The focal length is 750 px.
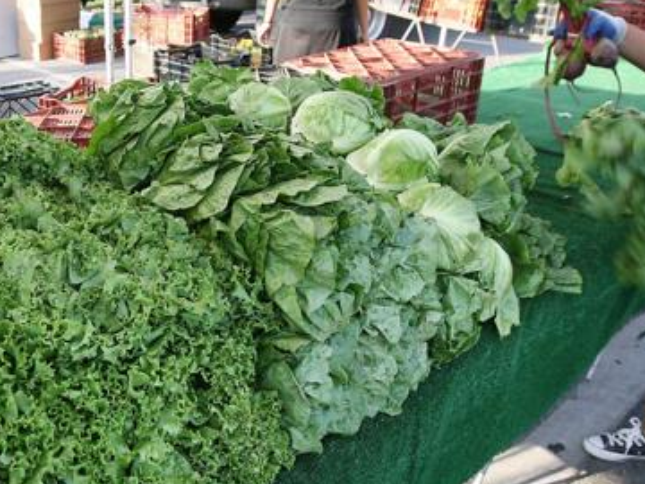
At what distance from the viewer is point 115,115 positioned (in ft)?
7.94

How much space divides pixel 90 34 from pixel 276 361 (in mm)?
9482

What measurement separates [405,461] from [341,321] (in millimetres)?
630

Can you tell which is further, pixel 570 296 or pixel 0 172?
pixel 570 296

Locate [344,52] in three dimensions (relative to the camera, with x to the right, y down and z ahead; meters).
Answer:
(0.10, -1.08, 4.47)

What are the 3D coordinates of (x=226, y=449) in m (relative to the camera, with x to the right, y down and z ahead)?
(-0.23, 0.50, 1.79)

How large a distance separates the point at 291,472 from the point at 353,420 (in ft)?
0.77

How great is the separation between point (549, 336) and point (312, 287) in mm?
1457

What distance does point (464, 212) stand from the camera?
2.76 metres

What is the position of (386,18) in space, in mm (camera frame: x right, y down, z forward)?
(922, -3595, 12826)

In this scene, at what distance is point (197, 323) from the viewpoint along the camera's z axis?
1775 millimetres

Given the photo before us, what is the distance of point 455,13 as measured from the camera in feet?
32.0

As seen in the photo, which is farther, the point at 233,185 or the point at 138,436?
the point at 233,185

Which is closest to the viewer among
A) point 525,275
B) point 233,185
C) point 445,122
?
point 233,185

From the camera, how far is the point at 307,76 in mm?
3727

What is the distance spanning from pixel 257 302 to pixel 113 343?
1.64 ft

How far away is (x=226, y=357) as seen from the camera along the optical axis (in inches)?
72.3

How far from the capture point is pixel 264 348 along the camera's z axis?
207 cm

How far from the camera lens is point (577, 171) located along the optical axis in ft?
8.67

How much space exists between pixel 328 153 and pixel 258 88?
2.29ft

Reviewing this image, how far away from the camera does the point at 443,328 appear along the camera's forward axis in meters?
2.52

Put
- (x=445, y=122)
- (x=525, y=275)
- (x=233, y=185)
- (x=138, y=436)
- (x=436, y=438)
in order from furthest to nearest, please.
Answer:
(x=445, y=122) > (x=525, y=275) > (x=436, y=438) > (x=233, y=185) > (x=138, y=436)

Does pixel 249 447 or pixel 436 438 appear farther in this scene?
pixel 436 438
